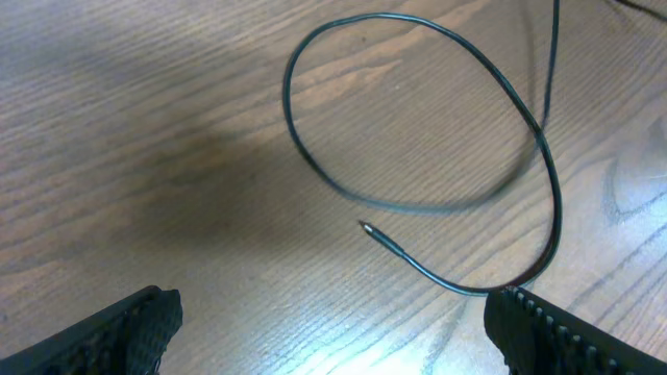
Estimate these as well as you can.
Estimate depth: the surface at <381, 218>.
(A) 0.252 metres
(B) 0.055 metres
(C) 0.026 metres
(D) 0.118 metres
(A)
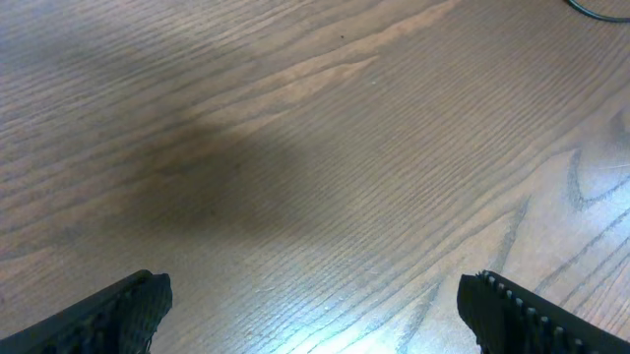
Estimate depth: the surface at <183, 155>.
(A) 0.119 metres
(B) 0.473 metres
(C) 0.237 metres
(C)
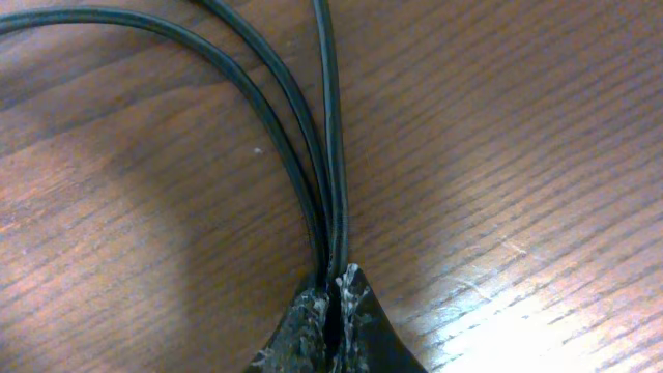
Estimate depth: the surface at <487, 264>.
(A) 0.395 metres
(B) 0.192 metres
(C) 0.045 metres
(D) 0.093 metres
(D)
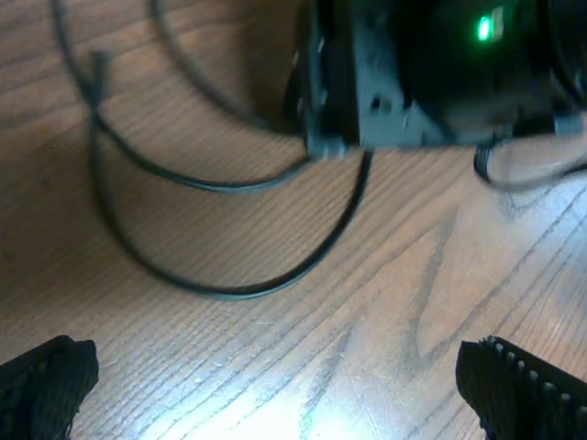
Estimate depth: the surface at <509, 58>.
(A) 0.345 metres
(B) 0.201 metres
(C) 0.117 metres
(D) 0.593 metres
(C)
